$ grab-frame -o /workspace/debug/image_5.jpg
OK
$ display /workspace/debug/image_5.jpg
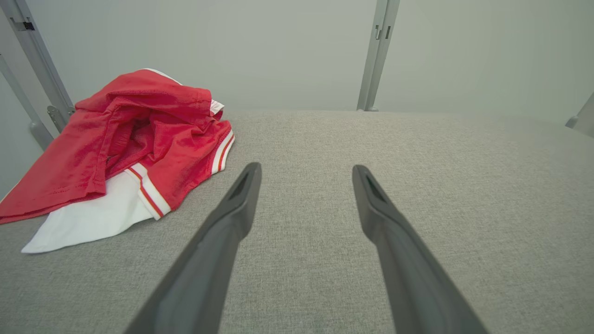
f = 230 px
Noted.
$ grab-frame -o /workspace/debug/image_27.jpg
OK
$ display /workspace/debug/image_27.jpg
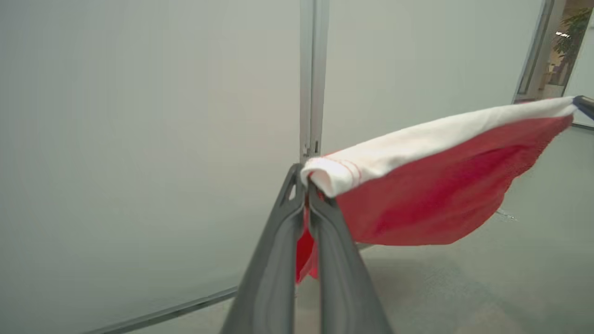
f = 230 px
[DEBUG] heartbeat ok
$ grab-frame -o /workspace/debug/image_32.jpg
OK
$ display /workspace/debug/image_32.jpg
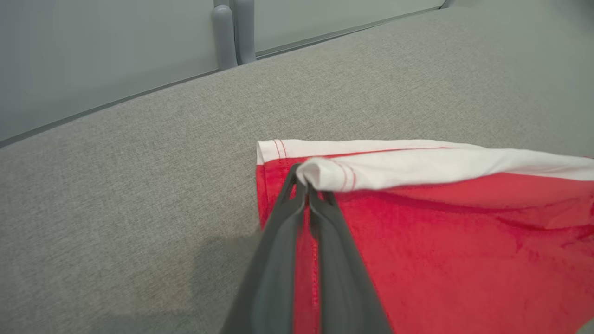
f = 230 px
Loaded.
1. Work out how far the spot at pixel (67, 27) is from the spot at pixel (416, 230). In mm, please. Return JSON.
{"estimate_mm": 476}
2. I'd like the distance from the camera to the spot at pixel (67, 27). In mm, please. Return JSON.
{"estimate_mm": 288}
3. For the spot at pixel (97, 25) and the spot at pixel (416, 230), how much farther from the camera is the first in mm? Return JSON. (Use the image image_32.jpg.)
{"estimate_mm": 145}
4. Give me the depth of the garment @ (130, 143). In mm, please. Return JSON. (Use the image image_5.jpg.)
{"estimate_mm": 284}
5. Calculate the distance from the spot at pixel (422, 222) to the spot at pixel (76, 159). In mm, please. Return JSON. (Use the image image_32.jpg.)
{"estimate_mm": 246}
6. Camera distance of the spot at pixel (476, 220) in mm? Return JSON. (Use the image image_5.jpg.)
{"estimate_mm": 230}
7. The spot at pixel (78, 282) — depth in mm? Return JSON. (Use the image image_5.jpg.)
{"estimate_mm": 170}
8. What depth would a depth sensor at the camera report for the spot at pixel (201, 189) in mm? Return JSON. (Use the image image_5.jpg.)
{"estimate_mm": 249}
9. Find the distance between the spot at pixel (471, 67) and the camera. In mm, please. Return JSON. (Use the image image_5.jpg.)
{"estimate_mm": 726}
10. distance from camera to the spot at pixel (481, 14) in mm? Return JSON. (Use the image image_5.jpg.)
{"estimate_mm": 635}
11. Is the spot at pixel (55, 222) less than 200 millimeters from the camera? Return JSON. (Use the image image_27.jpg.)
{"estimate": false}
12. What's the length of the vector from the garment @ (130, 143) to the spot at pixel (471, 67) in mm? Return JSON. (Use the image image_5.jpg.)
{"estimate_mm": 943}
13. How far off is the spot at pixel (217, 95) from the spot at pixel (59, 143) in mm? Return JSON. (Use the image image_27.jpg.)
{"estimate_mm": 281}
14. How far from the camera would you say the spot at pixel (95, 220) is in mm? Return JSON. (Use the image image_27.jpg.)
{"estimate_mm": 438}
